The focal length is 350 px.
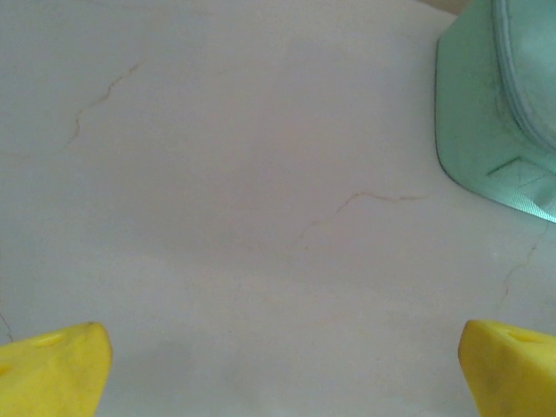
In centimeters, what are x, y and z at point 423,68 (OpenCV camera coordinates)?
(16.0, -15.4, 38.0)

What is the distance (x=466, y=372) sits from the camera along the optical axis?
0.091 m

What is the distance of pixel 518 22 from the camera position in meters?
0.303

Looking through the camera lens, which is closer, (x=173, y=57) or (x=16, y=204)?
(x=16, y=204)

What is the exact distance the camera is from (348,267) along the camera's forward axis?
26.7 centimetres

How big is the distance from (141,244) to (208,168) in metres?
0.074

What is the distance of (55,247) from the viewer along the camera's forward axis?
216 millimetres

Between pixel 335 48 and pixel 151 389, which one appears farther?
pixel 335 48

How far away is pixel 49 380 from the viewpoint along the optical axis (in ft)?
0.236

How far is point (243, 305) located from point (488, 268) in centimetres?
22.0

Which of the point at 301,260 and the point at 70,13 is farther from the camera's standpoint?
the point at 70,13

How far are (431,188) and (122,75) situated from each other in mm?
282

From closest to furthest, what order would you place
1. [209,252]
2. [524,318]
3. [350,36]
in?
1. [209,252]
2. [524,318]
3. [350,36]

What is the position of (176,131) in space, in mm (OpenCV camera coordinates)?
(-78, -60, 269)

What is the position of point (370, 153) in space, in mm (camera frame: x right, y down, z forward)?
(83, -50, 315)

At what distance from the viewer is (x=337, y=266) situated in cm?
26.5

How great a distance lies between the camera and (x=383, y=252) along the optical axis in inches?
11.06

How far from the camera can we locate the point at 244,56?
31.5 centimetres

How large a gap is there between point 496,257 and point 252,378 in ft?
0.789

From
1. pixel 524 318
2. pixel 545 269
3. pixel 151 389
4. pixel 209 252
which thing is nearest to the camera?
pixel 151 389

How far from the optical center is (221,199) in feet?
0.848

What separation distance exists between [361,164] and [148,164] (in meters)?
0.176

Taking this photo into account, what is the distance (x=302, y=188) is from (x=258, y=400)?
0.153m
